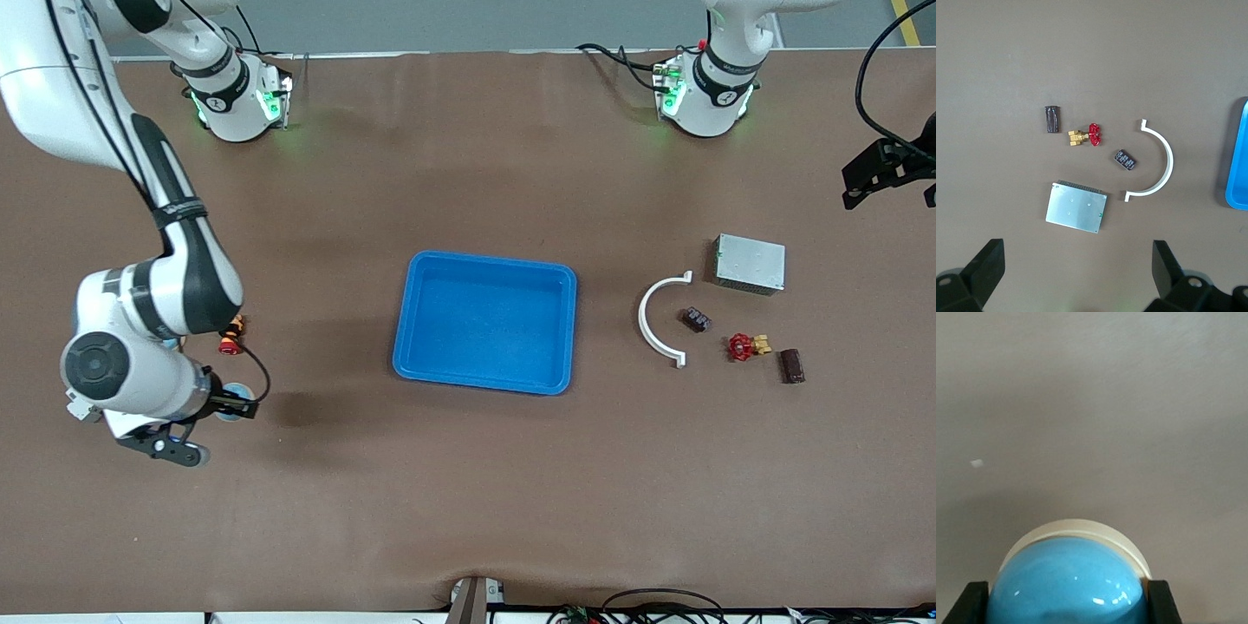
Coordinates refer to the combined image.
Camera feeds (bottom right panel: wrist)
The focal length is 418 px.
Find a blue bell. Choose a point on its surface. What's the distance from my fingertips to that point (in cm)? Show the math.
Where the fingertips would meet: pixel (1067, 598), depth ≈ 16.4 cm
Blue bell: pixel (1065, 623), depth ≈ 12.5 cm
Forward = object depth - fingertip depth = 12.5 - 16.4 = -3.9 cm
Right of the fingertips ≈ 0.2 cm
Down from the fingertips ≈ -0.6 cm
Straight-line distance = √(forward² + right² + down²) = √((-3.9)² + 0.2² + (-0.6)²) = 4.0 cm
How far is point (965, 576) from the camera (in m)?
0.292
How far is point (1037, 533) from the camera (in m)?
0.154
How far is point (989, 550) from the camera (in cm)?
28.9
